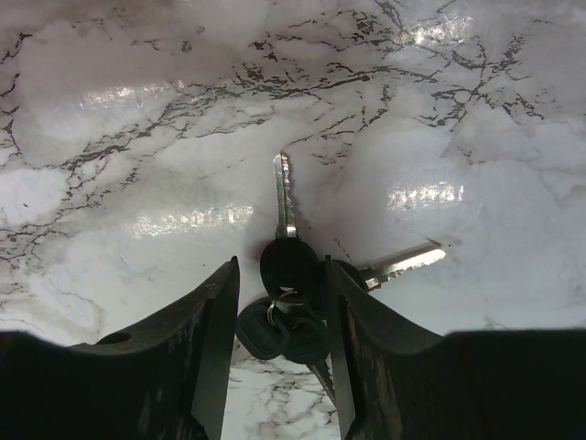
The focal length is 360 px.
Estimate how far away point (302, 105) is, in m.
0.133
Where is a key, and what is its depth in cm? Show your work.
Location: (265, 338)
Endpoints: (250, 304), (276, 357)
Size in the image = sqrt((276 - 250)**2 + (357 - 304)**2) = 59 px
Real size ~ 2.8 cm
Depth = focal length * real size / size in the image = 360 * 2.8 / 59 = 17.1 cm
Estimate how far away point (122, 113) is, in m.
0.143
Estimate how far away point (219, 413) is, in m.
0.111
